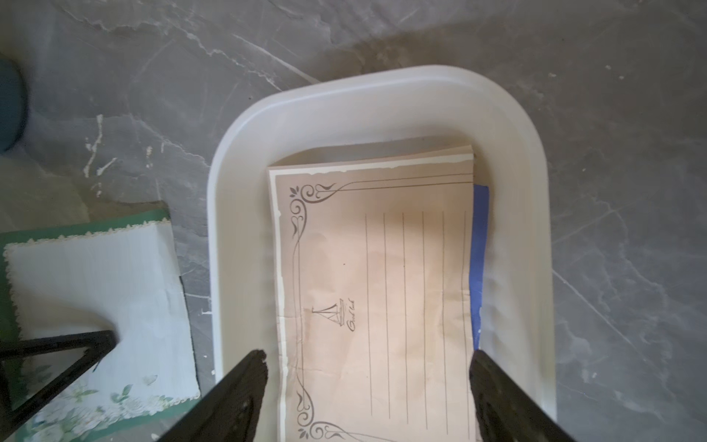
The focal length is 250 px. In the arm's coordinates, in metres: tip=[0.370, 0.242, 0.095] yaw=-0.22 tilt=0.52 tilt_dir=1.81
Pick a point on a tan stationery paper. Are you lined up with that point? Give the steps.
Tan stationery paper: pixel (382, 268)
Where the gripper would land: (390, 302)
Offset right in the image ≈ -0.006 m
Offset up in the image ≈ 0.021 m
Image right, in the arm's axes = (cos(yaw), sin(yaw)) = (cos(-0.22), sin(-0.22)) = (0.976, -0.218)
Image up, in the arm's axes = (-sin(yaw), cos(yaw)) = (0.218, 0.976)
Move = offset right × image right + offset up × image up = -0.006 × (0.976, -0.218) + 0.021 × (0.218, 0.976) = (-0.001, 0.022) m
Target = tip + move = (0.370, 0.242) + (-0.001, 0.022) = (0.369, 0.264) m
Length of the move = √((-0.001)² + 0.022²) = 0.022 m
Lined up (within 0.02 m)? 0.022 ≥ 0.02, so no
